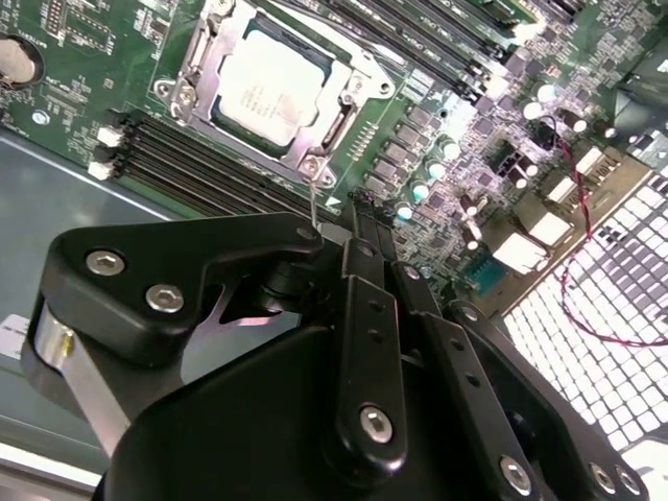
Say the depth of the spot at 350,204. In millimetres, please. Approximately 156 millimetres.
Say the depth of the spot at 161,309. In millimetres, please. Approximately 69 millimetres.
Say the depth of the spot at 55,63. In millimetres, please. Approximately 200 millimetres.
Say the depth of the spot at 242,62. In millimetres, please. Approximately 189 millimetres.
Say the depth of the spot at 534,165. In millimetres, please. Approximately 206 millimetres.
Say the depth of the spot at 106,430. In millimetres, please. Approximately 66 millimetres.
